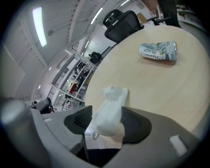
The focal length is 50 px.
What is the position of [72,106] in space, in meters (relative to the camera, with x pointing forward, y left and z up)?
(4.219, 3.401, -2.373)

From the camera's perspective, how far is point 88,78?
2402mm

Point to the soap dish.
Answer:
[111, 108]

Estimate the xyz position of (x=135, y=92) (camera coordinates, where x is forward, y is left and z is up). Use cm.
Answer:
(12.4, -8.2, -2.6)

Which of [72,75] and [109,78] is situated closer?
[109,78]

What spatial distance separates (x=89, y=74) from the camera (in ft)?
8.174

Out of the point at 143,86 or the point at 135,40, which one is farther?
the point at 135,40

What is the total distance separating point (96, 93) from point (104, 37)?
5.577 m

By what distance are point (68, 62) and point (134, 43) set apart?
2885 millimetres

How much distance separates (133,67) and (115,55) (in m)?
0.332

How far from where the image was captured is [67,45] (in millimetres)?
2087

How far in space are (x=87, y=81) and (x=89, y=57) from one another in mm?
4058

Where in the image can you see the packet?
(158, 51)

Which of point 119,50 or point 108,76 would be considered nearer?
point 108,76

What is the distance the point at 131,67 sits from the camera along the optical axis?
0.188 metres

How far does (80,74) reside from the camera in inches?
93.26

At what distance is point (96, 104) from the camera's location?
243 mm

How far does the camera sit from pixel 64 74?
223.19 inches

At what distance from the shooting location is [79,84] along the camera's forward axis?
2.267 metres
